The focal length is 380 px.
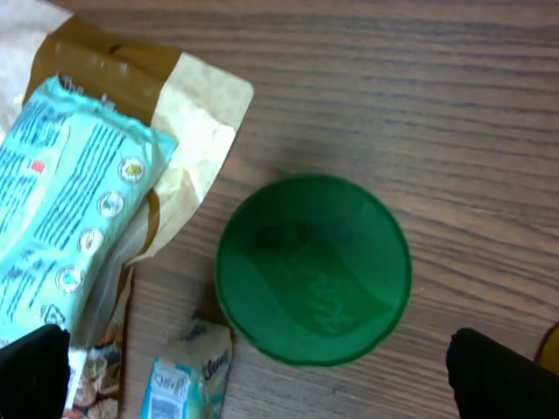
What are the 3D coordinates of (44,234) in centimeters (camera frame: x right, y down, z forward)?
(-10.8, 1.2, 17.0)

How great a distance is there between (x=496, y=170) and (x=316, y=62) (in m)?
0.111

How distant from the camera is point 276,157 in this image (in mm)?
207

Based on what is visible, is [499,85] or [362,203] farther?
[499,85]

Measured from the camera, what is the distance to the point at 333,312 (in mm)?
126

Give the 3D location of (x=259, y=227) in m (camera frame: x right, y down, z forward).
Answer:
(-0.007, 0.006, 0.125)

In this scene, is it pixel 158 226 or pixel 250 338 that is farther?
pixel 158 226

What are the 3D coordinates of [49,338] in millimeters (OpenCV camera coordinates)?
(-53, 30, 85)

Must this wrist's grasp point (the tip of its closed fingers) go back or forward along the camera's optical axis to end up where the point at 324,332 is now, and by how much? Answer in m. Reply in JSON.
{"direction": "forward", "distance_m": 0.032}

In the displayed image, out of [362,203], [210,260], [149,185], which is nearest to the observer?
[362,203]

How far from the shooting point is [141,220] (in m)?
0.195

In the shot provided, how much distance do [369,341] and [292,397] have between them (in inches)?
4.40

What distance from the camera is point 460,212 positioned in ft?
0.666

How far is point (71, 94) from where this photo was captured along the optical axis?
0.610 ft

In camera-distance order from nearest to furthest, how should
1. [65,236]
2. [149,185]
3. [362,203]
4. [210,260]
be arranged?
1. [362,203]
2. [65,236]
3. [149,185]
4. [210,260]

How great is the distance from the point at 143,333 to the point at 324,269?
142 millimetres

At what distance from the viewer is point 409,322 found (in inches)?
8.21

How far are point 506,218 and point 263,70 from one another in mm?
151

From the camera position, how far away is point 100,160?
6.99 inches

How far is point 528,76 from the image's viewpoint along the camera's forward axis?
0.196 meters

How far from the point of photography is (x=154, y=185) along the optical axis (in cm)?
20.2

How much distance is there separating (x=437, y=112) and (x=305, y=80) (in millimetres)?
71

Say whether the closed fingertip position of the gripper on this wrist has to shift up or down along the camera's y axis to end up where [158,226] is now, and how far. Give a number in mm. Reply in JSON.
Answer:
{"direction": "up", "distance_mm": 25}

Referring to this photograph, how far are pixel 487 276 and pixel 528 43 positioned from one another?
0.401 feet

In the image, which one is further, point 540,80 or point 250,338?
point 540,80

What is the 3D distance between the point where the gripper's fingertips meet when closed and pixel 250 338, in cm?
3.5

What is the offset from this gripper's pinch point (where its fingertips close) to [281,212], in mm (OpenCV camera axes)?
(4, -33, 29)
